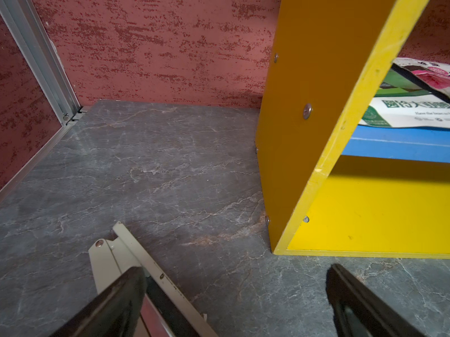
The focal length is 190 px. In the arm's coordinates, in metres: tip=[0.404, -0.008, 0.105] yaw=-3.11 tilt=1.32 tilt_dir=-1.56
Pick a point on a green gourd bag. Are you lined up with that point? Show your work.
Green gourd bag: pixel (422, 114)
Going straight down, the gripper lands at: (223, 324)
Error right in the picture ≈ 0.125 m
Error up in the picture ≈ 0.083 m
Picture right, in the arm's axes = (cos(yaw), sin(yaw)) = (cos(-3.11), sin(-3.11)) = (-1.000, -0.032)
Picture up, in the arm's axes = (-sin(yaw), cos(yaw)) = (0.032, -1.000)
Move = error right · picture right + error up · picture up = 0.125 · (-1.000, -0.032) + 0.083 · (0.032, -1.000) = (-0.122, -0.087) m
New position = tip + move = (0.404, -0.008) + (-0.122, -0.087) = (0.282, -0.095) m
Length of the move = √((-0.122)² + (-0.087)²) = 0.150 m
Lined up (within 0.02 m)? 0.150 ≥ 0.02, so no
